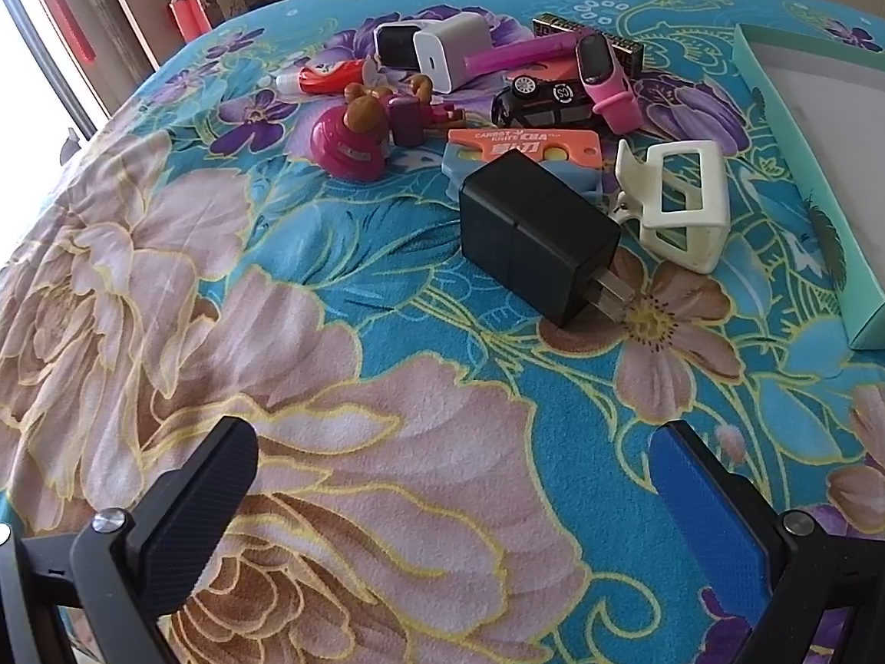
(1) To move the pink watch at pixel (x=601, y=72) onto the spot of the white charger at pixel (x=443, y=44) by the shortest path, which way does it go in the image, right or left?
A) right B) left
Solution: B
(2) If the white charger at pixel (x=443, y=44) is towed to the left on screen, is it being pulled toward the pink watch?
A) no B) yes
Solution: A
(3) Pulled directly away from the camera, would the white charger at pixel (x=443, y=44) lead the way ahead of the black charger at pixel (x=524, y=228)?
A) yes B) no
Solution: A
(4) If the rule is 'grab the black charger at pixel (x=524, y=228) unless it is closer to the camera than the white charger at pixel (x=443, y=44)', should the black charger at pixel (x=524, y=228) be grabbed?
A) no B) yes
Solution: A
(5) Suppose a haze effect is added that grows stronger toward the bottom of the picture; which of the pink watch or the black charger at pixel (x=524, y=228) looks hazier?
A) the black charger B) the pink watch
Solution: A
